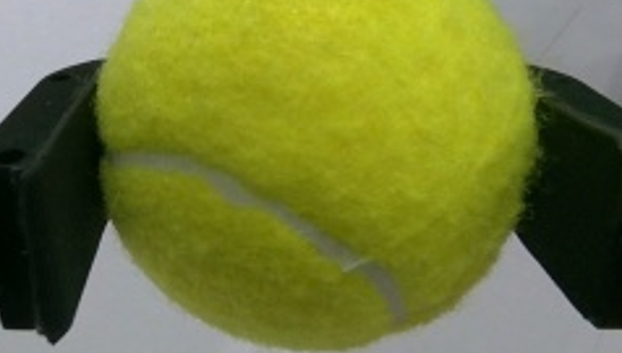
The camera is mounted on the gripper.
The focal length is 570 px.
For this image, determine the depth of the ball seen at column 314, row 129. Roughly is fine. 6 cm
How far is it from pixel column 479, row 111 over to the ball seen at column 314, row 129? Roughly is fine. 2 cm
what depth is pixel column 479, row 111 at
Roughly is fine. 6 cm
